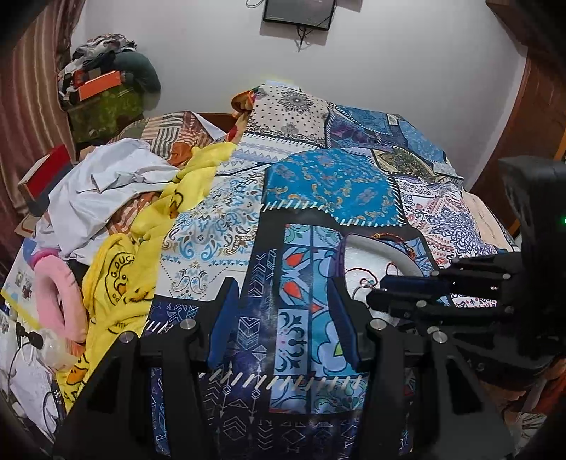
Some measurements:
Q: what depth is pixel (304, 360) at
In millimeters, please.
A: 156 millimeters, roughly.
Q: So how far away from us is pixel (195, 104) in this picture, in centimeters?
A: Looks like 128.8 centimeters.
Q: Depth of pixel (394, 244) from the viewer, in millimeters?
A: Estimated at 255 millimeters.
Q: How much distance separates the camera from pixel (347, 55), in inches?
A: It's 40.9 inches away.
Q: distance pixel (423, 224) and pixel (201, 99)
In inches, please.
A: About 61.2 inches apart.
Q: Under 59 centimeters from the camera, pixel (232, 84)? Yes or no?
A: no
